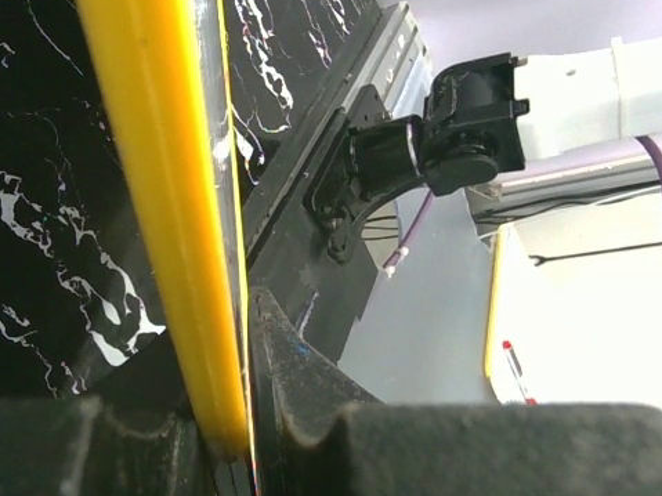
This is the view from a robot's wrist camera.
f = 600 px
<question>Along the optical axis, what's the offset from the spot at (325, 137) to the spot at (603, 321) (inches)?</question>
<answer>89.7 in</answer>
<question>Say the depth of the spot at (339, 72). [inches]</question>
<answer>22.0 in</answer>
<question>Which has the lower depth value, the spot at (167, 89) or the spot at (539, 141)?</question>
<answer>the spot at (167, 89)</answer>
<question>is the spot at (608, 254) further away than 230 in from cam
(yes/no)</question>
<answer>no</answer>
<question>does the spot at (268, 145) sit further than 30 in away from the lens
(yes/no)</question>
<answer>no</answer>
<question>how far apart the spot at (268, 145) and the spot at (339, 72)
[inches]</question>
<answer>6.5 in</answer>
